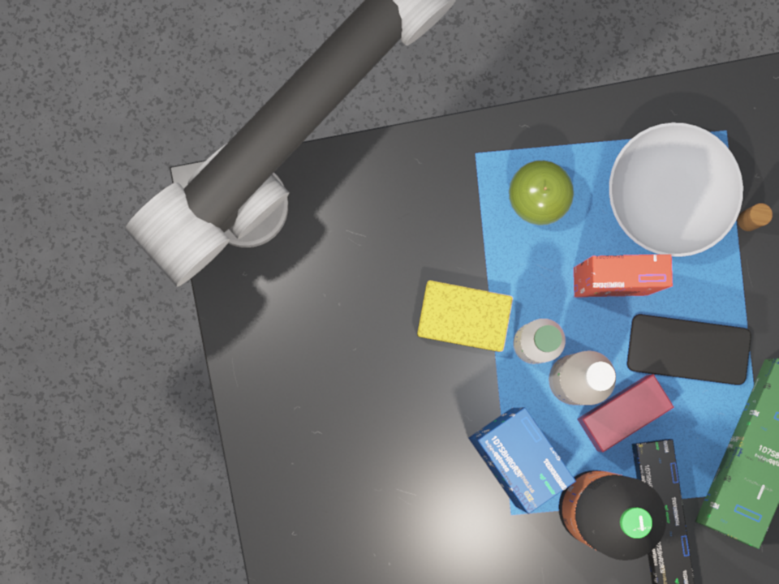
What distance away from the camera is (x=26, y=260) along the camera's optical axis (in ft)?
9.379

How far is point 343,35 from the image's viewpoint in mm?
2030

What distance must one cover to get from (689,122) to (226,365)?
0.624m

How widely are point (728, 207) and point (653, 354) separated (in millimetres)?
196

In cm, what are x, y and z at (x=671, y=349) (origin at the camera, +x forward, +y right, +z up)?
(223.3, 33.4, -6.8)

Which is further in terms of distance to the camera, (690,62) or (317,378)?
(690,62)

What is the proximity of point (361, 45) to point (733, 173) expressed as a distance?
495 mm

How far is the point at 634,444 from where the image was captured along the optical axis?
2.212m

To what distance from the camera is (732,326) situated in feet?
7.342

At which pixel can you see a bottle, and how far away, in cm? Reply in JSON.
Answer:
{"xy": [539, 341], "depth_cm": 208.1}

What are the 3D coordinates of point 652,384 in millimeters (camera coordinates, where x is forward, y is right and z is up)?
(2184, 305, -108)

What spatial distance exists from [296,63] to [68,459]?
69.5 cm

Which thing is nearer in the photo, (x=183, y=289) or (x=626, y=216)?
(x=626, y=216)

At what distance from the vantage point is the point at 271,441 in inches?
87.54

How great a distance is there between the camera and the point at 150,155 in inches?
113.15

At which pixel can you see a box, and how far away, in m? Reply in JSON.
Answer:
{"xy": [749, 467], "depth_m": 2.170}

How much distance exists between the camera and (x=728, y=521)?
2.166m

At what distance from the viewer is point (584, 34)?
2.904m

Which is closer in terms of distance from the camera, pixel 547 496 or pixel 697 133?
pixel 547 496
